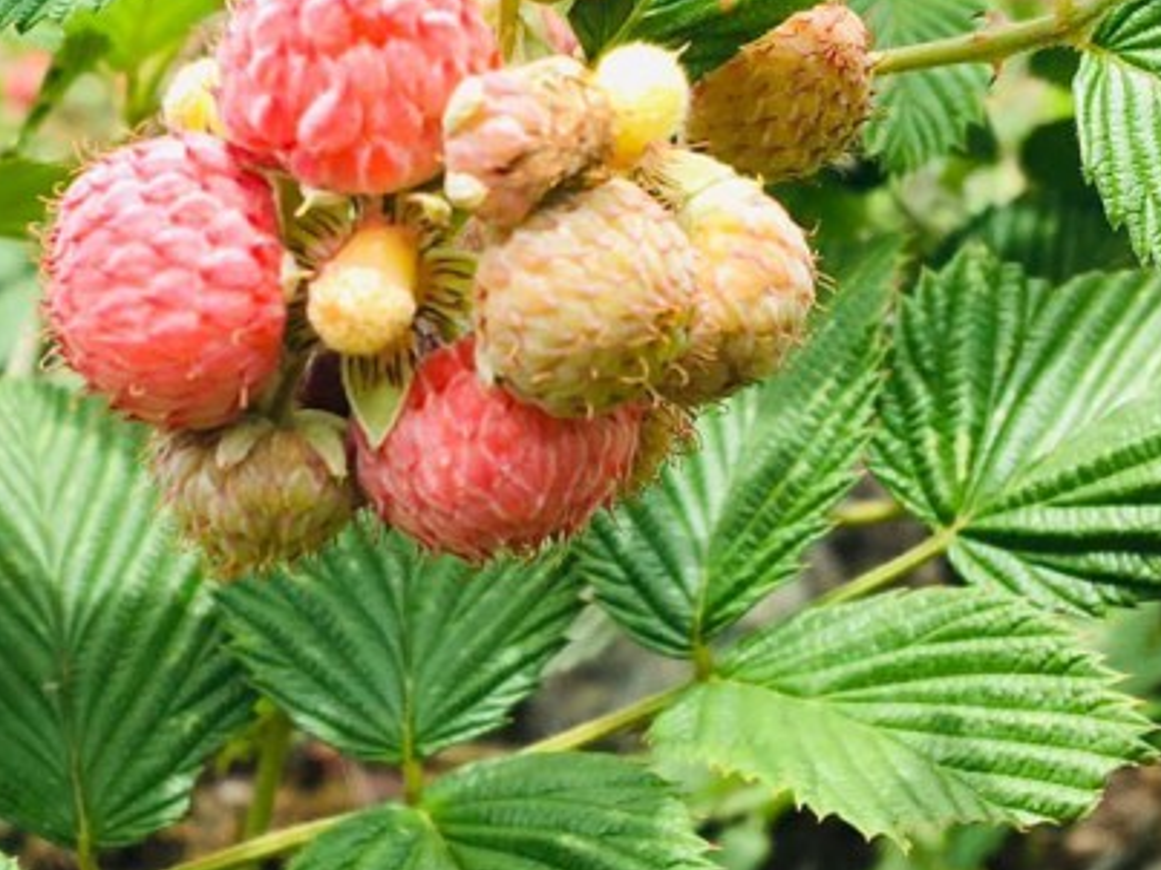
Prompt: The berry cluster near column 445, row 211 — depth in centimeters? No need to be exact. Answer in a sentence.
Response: It's 15 cm away.

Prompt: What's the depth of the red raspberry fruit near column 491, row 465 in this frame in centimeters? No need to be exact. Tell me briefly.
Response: Approximately 14 cm.

